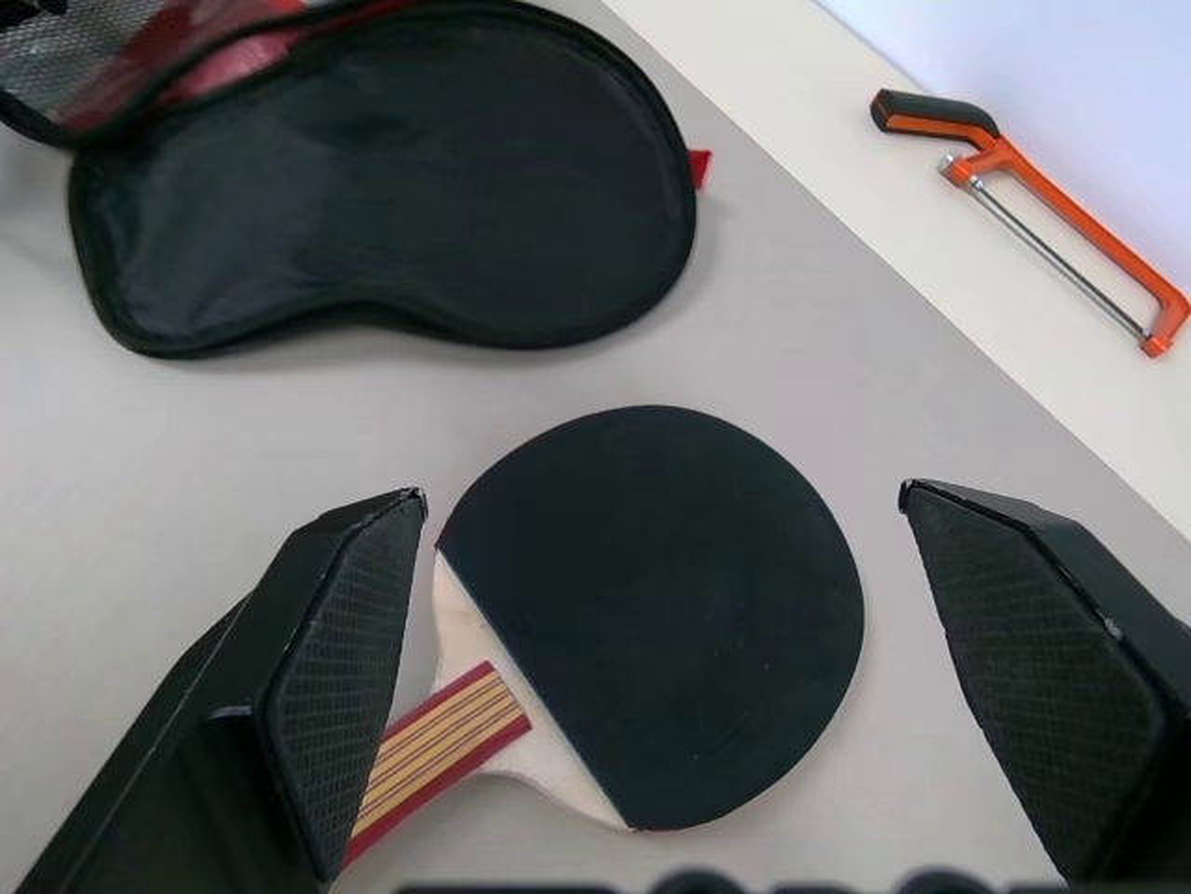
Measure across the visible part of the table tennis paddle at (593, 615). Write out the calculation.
Actual span ≈ 13.8 cm
Edges: (574, 421), (615, 825)
Span in the image = sqrt((615 - 574)^2 + (825 - 421)^2) = 406 px
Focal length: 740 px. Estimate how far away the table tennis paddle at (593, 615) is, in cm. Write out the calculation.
Depth = focal length * actual span / span in the image = 740 * 13.8 / 406 = 25.2 cm
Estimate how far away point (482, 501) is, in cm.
25.7
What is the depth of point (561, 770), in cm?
22.1
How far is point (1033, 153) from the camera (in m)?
0.48
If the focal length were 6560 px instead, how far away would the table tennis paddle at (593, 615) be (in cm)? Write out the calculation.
Depth = focal length * actual span / span in the image = 6560 * 13.8 / 406 = 223.0 cm
